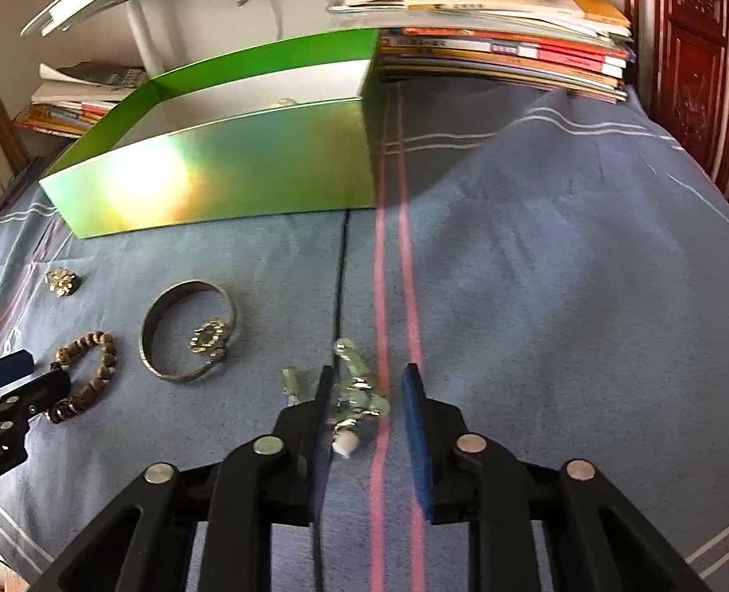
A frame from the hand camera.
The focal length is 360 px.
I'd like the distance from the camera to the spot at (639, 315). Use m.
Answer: approximately 0.145 m
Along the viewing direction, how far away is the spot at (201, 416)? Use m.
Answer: approximately 0.148 m
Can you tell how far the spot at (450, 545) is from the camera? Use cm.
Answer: approximately 10.4 cm
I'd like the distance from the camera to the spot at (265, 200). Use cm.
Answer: approximately 21.5 cm
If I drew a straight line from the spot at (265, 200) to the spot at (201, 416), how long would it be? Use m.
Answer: approximately 0.134 m
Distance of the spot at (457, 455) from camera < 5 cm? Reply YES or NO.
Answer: NO
